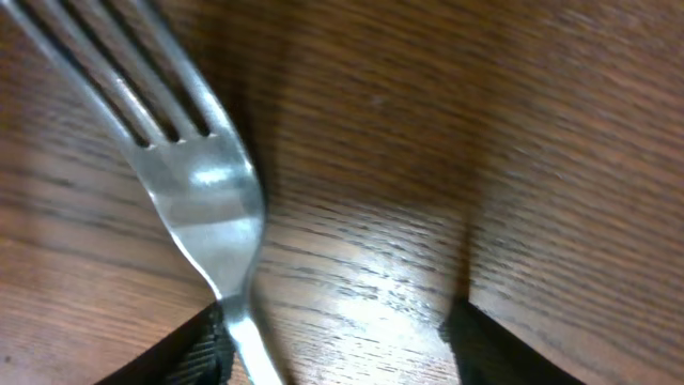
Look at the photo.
<question>In the wrist view, how should the gripper be shifted to sit in line with the fork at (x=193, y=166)?
A) right 33 millimetres / down 44 millimetres B) left 33 millimetres / down 44 millimetres C) right 33 millimetres / up 44 millimetres D) left 33 millimetres / up 44 millimetres</question>
<answer>D)</answer>
<question>I want to know how far the fork is from the camera.
A) 42 millimetres B) 78 millimetres</question>
<answer>B)</answer>
